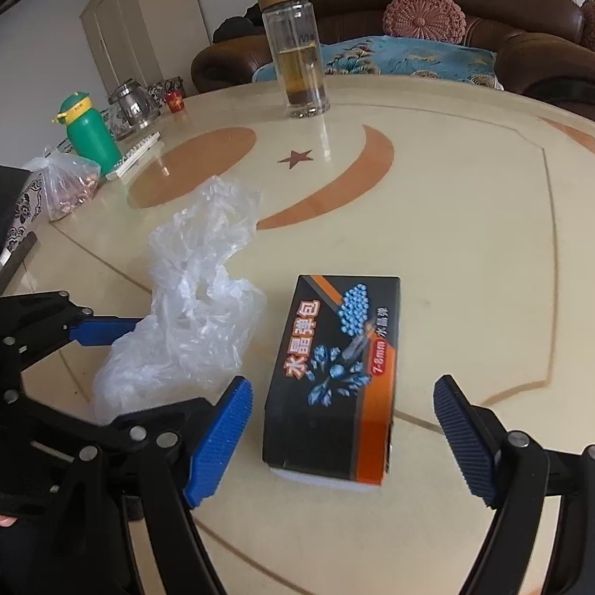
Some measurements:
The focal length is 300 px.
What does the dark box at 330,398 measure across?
About 5.0 centimetres across.
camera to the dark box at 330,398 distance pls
Looks like 11.1 centimetres.
